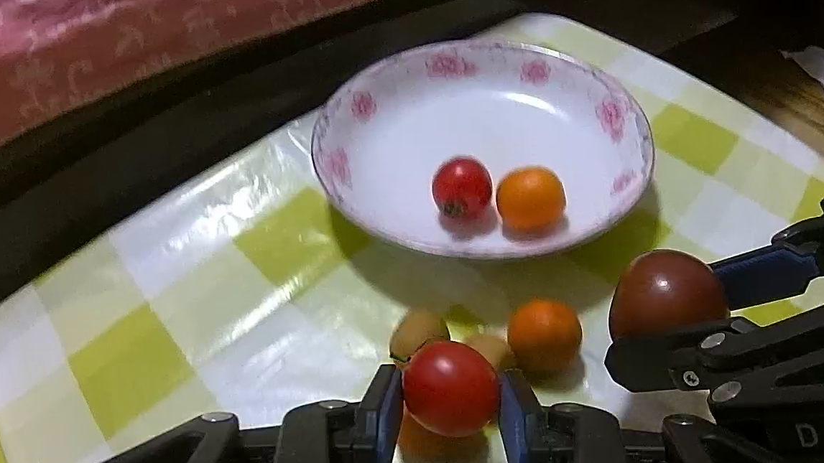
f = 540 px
From the viewpoint of this photo, the smaller orange at (543, 335) is eight inches away.
The Euclidean distance from the smaller orange at (543, 335) to the red cherry tomato at (451, 390) measures three inches.
